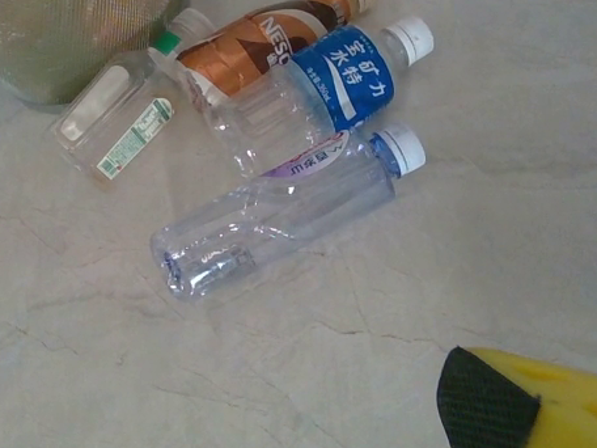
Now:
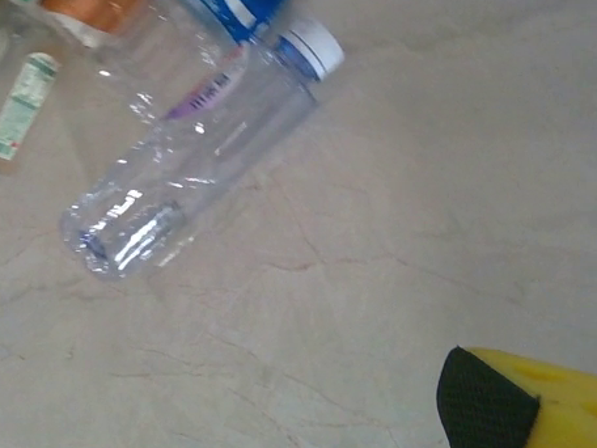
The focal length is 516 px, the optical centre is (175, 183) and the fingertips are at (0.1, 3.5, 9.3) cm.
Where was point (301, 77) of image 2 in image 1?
[387, 170]
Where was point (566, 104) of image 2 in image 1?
out of view
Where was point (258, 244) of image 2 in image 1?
[315, 302]
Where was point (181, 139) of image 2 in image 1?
[272, 196]
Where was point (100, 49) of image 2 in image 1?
[218, 107]
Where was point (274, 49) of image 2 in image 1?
[369, 141]
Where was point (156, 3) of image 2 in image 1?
[277, 82]
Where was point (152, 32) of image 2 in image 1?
[269, 104]
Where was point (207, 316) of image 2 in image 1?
[254, 355]
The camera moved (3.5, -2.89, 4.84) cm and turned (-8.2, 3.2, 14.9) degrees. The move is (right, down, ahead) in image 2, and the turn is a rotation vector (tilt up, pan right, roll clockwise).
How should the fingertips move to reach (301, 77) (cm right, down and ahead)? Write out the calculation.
Match in image 1: (387, 170)
Lens distortion: small
Corrected for the turn = (387, 170) rotated by (8.2, -3.2, -14.9) degrees = (338, 46)
Shift in x = 338 - 301 = 37 px
Pixels from centre = 338 - 175 = 163 px
Depth = (focal length · move right - pixels from centre · move ahead) / shift = (516 · 3.5 - 163 · 4.84) / 37 = (1806 - 788.92) / 37 = 1017.08 / 37 = 27.5 cm
Right of the camera = (x - centre x) · depth / focal length = (301 - 175) · 27.5 / 516 = 6.7 cm
Down from the camera = (y - centre y) · depth / focal length = (77 - 183) · 27.5 / 516 = -5.6 cm
From the fingertips = (right, down, depth) - fingertips = (6.7, -5.6, 27.5) - (0.1, 3.5, 9.3) = (6.6, -9.1, 18.2) cm
Between the fingers? no
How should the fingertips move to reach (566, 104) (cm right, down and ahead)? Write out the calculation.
Match in image 1: out of view, so can't triangulate
Depth ≈ 25.4 cm
Right of the camera ≈ 19.5 cm
Down from the camera ≈ -4.0 cm
From the fingertips = (right, down, depth) - fingertips = (19.5, -4.0, 25.4) - (0.1, 3.5, 9.3) = (19.4, -7.5, 16.1) cm
Between the fingers? no
